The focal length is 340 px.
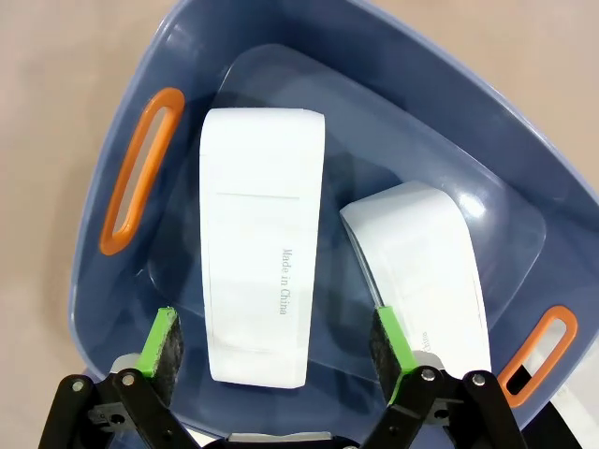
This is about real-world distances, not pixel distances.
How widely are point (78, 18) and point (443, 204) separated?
0.260m

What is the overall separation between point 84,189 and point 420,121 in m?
0.228

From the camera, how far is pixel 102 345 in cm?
14.7

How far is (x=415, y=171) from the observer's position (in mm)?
203

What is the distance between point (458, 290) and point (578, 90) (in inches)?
8.64

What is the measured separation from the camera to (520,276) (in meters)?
0.226

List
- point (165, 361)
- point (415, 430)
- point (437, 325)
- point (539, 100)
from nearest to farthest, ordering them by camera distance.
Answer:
point (415, 430)
point (165, 361)
point (437, 325)
point (539, 100)

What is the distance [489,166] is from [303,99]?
0.125 metres

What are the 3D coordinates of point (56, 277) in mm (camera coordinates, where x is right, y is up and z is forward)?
(-194, -37, 221)

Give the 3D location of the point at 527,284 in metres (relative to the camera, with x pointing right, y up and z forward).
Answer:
(0.177, -0.042, 0.221)

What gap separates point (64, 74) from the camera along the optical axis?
179 millimetres

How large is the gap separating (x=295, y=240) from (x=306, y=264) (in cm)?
1.1

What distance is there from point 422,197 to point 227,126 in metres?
0.086

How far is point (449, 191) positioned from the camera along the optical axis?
207 mm

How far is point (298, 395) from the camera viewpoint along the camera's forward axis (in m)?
0.201

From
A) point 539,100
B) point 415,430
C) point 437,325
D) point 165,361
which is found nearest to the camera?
point 415,430

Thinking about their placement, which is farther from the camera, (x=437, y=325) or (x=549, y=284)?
(x=549, y=284)

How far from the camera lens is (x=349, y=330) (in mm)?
231

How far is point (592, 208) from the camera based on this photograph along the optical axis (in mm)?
132

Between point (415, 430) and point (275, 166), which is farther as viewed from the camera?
point (275, 166)

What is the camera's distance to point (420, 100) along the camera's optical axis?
0.160 m

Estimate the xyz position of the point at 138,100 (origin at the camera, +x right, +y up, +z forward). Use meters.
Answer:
(-0.060, 0.049, 0.110)

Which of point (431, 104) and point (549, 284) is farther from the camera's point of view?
point (549, 284)
